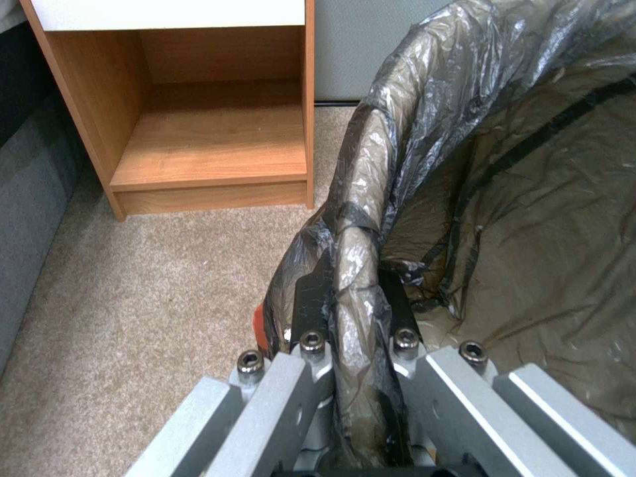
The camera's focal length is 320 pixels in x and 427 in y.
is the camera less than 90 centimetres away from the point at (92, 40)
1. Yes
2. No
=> 1
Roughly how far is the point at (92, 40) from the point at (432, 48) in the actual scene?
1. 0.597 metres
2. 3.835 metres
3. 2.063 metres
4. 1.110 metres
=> 1
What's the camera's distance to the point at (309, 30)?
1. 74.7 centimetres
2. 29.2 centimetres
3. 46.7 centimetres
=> 3
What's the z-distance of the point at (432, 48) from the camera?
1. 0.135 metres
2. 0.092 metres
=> 1
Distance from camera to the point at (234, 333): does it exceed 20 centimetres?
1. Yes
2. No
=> 1
